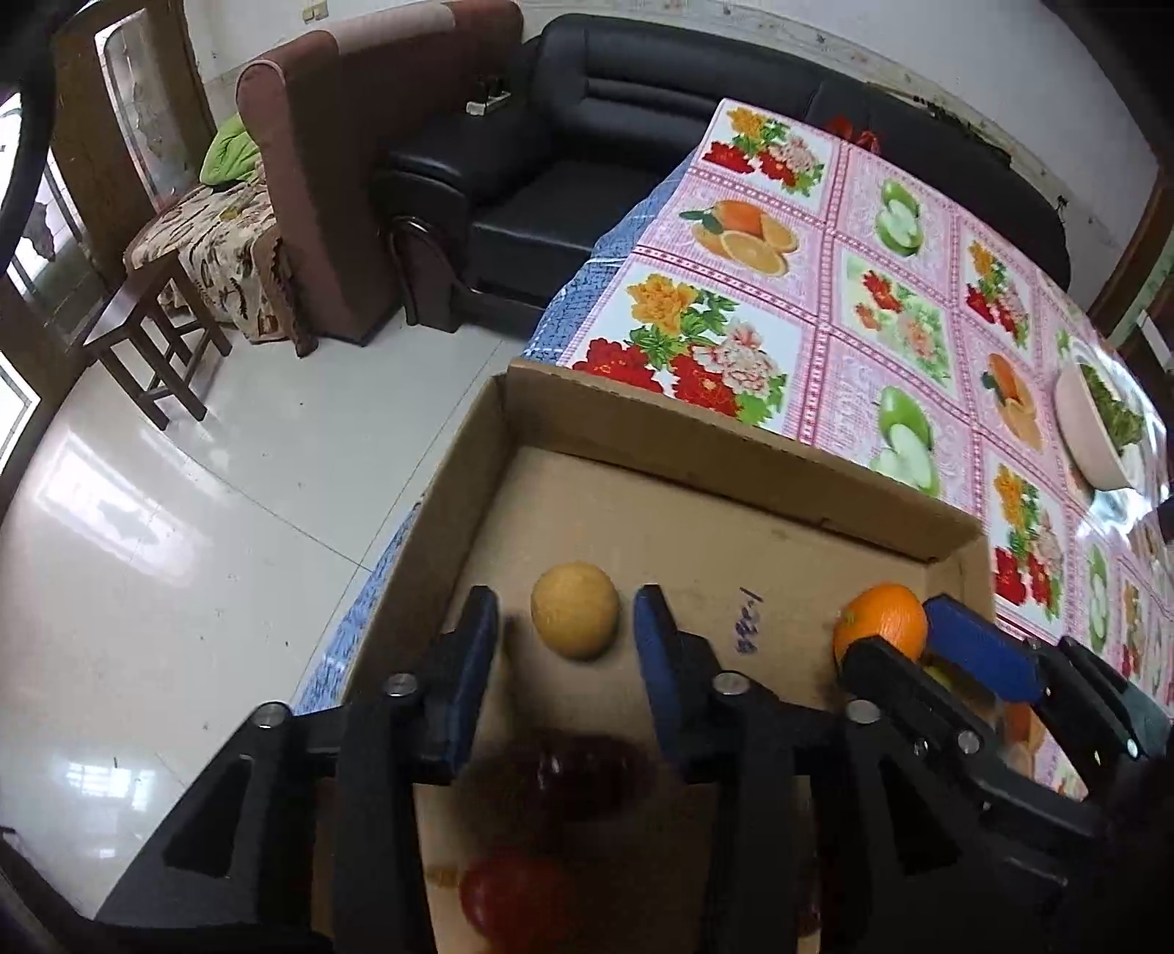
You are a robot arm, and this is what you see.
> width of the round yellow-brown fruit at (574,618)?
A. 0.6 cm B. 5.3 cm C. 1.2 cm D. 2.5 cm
D
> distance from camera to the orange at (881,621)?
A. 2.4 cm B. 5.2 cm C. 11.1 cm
C
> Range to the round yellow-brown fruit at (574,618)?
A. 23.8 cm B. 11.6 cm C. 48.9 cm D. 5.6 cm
B
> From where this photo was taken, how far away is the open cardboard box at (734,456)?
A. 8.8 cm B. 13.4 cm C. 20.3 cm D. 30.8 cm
B
